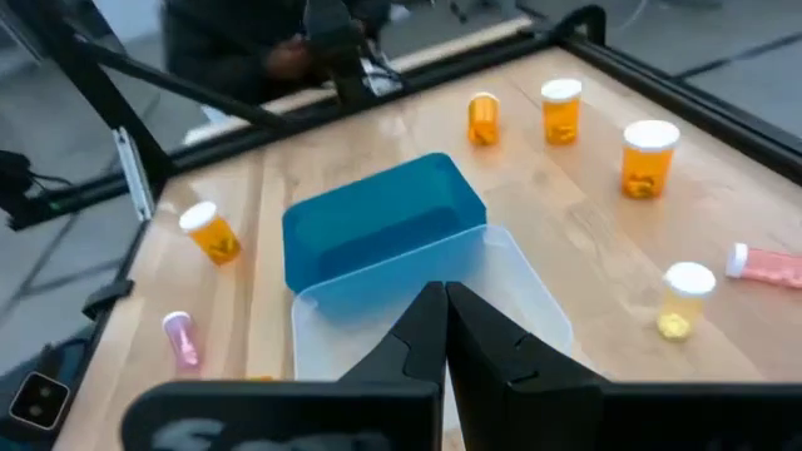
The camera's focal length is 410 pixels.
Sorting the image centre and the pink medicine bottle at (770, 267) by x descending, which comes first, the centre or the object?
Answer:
The object
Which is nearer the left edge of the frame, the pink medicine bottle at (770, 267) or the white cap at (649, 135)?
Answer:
The white cap
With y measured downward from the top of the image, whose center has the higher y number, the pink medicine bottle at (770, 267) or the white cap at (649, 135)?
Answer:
The pink medicine bottle
